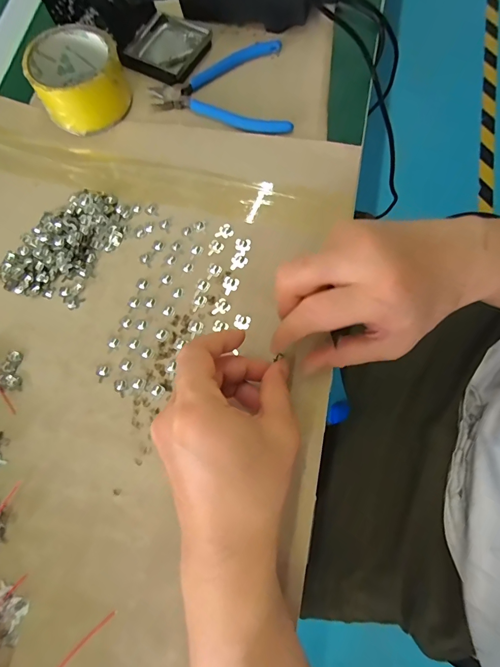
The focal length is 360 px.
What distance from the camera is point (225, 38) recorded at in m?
0.400

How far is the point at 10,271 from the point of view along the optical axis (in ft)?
1.075

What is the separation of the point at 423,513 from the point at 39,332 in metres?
0.408

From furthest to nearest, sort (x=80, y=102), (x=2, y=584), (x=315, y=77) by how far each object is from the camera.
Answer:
(x=315, y=77), (x=80, y=102), (x=2, y=584)

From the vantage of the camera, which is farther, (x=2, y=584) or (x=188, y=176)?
(x=188, y=176)

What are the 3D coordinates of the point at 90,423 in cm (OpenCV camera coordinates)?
(-12.7, 7.1, 28.8)

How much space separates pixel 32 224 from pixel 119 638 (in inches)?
13.46

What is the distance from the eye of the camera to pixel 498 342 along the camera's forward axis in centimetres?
38.8

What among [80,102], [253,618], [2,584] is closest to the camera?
[253,618]

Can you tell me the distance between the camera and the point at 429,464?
0.387 m

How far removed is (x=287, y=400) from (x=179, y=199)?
0.718 ft

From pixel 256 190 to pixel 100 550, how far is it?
12.59 inches

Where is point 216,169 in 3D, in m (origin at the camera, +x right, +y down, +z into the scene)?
(-0.032, -0.159, 0.350)

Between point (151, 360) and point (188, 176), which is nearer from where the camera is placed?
point (151, 360)

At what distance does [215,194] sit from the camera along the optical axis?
1.121 feet

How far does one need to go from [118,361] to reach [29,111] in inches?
11.32

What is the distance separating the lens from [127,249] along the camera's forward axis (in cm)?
33.1

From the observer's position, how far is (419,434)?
0.399 metres

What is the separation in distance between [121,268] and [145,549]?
0.227 metres

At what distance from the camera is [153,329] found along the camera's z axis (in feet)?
1.012

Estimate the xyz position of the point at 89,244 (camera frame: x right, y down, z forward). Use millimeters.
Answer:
(-147, -81, 332)

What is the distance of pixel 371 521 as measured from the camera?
1.214 ft

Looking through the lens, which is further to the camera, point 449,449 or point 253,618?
point 449,449
